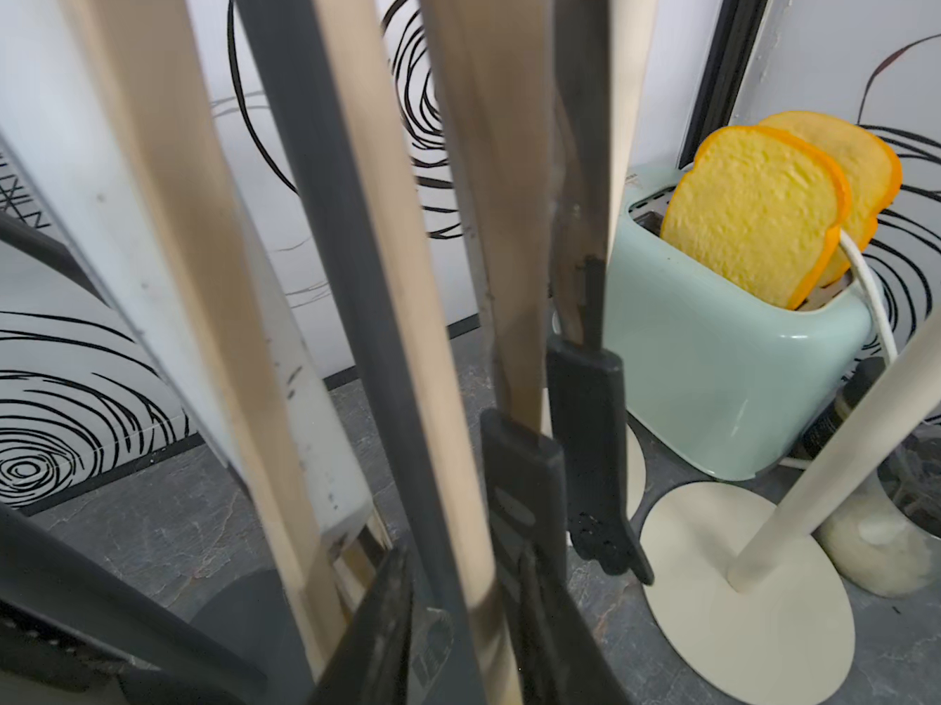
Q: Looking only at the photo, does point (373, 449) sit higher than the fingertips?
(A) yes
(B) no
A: (A)
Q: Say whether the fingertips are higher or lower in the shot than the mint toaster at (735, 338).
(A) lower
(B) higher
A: (A)
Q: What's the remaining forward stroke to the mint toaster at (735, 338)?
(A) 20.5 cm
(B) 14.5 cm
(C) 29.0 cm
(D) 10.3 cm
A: (A)
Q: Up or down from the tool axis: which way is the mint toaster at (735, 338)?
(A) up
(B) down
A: (B)
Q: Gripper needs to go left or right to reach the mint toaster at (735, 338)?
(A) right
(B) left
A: (A)
